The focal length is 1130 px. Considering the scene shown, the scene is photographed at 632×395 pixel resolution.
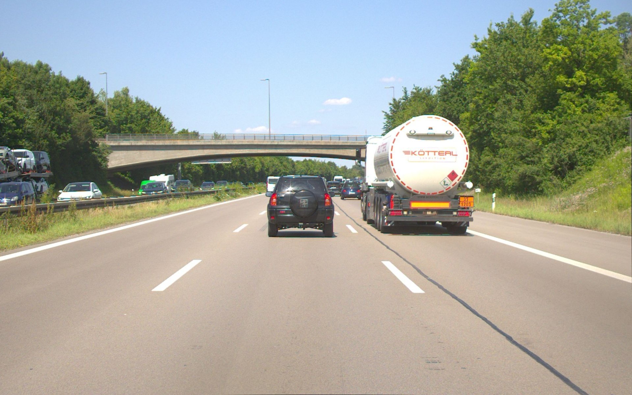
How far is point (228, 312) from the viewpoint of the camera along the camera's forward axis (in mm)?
12811

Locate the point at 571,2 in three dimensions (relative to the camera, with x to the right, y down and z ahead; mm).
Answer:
(15334, -11272, 67014)

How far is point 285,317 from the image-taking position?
12.4 metres

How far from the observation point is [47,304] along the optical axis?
13483mm

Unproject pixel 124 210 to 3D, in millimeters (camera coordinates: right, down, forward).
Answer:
(-7147, 650, 42671)

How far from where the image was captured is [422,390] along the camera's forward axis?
26.8ft

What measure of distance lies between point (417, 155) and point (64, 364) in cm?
2230

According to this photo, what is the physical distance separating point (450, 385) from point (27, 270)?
11.3 meters

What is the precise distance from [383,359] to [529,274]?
958 cm

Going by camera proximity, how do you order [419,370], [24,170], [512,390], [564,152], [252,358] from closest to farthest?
[512,390]
[419,370]
[252,358]
[564,152]
[24,170]

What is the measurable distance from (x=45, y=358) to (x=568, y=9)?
202 feet

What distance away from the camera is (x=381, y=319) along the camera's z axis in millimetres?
12461

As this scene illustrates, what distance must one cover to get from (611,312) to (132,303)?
5.75 metres

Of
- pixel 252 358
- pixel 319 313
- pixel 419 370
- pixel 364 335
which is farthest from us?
pixel 319 313

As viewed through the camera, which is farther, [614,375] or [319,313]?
[319,313]

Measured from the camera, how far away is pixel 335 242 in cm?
2723

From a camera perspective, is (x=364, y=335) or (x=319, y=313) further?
(x=319, y=313)

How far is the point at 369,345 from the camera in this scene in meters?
10.4

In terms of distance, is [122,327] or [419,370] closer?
[419,370]

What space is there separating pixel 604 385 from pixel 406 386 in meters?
1.53

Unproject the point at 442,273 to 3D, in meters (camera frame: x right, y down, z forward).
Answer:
(2.14, 1.32, 18.72)

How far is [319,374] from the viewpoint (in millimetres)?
8843

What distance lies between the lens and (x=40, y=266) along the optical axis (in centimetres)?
1907
